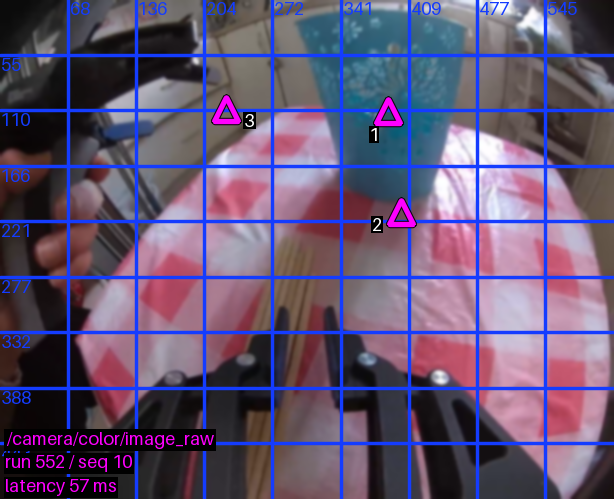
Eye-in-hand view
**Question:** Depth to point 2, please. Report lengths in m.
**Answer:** 0.187 meters.

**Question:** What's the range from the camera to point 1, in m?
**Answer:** 0.128 meters.

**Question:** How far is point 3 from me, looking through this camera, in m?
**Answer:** 1.190 meters.

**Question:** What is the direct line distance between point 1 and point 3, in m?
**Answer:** 1.447 meters.

